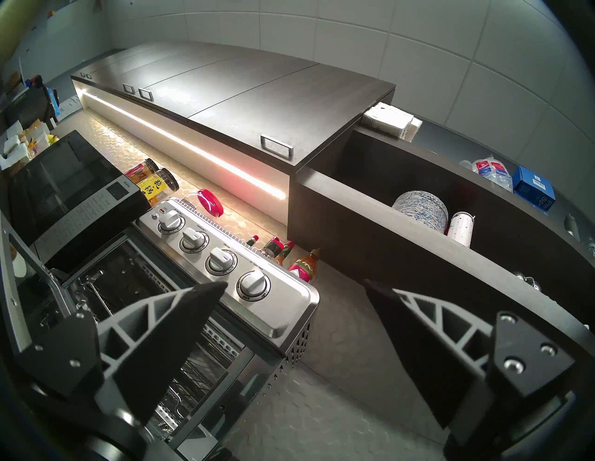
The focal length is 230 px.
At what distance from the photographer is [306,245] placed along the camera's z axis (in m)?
0.80

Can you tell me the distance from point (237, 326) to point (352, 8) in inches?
82.28

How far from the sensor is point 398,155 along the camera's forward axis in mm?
784

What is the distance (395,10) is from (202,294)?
2.00m

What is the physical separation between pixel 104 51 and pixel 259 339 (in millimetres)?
5628

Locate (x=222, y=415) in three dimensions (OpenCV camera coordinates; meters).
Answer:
(-0.087, 0.230, 0.240)

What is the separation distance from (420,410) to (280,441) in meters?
0.38

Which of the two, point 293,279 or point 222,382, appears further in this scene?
point 293,279

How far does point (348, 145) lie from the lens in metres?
0.86

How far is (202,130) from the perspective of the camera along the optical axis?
72.7 centimetres

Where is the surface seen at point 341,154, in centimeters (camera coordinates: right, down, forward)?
(17.7, -26.9, 84.3)

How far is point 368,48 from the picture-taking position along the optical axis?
60.08 inches

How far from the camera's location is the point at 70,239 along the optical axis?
0.35m

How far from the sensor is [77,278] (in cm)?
34.5

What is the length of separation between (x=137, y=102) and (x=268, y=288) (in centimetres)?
107.2

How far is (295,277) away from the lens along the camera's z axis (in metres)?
0.36

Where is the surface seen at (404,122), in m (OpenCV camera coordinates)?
(0.423, -0.396, 0.818)

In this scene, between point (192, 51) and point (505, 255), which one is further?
point (192, 51)

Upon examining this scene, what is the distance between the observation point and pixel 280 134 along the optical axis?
0.68 metres

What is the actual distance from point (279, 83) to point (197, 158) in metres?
0.49

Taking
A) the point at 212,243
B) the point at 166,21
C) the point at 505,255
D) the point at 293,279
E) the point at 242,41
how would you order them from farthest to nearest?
the point at 166,21 > the point at 242,41 > the point at 505,255 > the point at 212,243 > the point at 293,279

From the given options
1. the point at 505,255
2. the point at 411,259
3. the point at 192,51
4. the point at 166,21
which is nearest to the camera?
the point at 411,259

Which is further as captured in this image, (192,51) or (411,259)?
(192,51)
